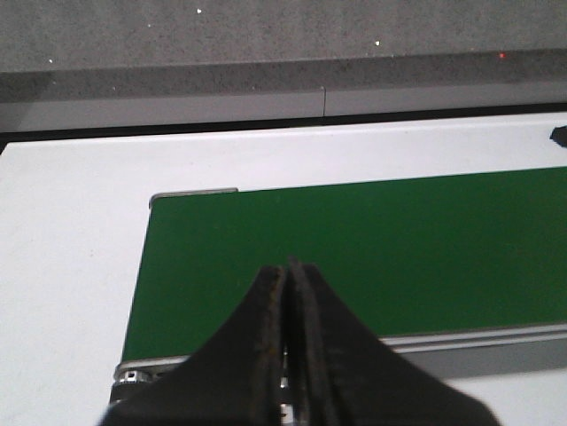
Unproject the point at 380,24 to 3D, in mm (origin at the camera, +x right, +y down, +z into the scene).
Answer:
(125, -220, 570)

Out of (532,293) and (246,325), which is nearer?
(246,325)

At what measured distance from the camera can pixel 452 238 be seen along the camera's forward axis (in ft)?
1.142

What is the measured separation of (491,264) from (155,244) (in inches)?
10.29

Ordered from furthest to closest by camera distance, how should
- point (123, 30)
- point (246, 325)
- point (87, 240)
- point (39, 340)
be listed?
point (123, 30)
point (87, 240)
point (39, 340)
point (246, 325)

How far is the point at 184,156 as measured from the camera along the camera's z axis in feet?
1.764

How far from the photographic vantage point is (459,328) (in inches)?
11.57

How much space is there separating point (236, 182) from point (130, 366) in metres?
0.259

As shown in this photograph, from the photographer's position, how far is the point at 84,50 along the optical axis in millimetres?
534

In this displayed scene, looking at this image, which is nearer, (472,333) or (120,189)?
(472,333)

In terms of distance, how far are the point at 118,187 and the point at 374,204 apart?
29.5 cm

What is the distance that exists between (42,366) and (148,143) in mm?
290

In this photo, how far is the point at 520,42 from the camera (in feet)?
1.712

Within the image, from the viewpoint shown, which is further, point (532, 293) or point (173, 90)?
point (173, 90)

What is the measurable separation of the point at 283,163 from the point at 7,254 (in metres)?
0.304

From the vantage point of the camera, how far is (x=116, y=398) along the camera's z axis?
0.268 m

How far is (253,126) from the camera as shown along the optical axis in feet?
1.907

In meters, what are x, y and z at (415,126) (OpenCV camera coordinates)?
(0.173, -0.088, 0.573)

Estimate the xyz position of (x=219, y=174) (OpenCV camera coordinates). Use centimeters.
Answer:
(-7.7, -2.2, 51.3)

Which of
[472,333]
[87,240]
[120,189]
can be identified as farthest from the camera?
[120,189]

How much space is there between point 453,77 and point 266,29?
0.244m

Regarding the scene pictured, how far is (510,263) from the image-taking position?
32.9 centimetres

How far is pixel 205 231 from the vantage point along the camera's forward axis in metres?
0.361
